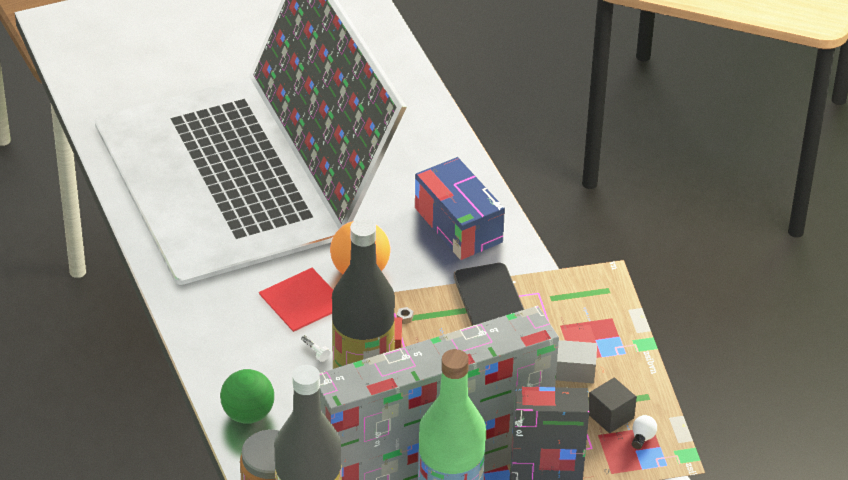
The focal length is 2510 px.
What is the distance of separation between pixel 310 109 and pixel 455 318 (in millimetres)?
384

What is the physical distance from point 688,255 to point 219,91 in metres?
1.17

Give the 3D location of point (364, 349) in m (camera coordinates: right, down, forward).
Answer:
(-0.072, 0.132, 3.030)

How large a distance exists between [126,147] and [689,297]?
125.2 cm

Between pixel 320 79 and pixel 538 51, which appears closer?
pixel 320 79

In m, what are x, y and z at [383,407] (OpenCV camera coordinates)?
(-0.047, 0.194, 2.904)

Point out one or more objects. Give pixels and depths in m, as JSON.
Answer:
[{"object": "box", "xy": [459, 208], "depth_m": 3.313}, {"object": "ball", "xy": [247, 396], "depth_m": 3.073}]

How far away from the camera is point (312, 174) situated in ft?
11.22

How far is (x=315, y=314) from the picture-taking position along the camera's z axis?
10.671ft

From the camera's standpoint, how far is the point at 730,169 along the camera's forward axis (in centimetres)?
457.7

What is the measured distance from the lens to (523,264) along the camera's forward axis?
131.16 inches

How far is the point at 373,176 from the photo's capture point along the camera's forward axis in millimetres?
3302

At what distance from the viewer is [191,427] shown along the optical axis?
410.2 centimetres

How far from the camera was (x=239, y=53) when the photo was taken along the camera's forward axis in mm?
3635

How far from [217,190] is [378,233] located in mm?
264

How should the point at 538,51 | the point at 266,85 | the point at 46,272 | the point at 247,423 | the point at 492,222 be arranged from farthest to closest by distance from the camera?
the point at 538,51 > the point at 46,272 > the point at 266,85 > the point at 492,222 > the point at 247,423

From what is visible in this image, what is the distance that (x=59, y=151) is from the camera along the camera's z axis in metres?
4.14
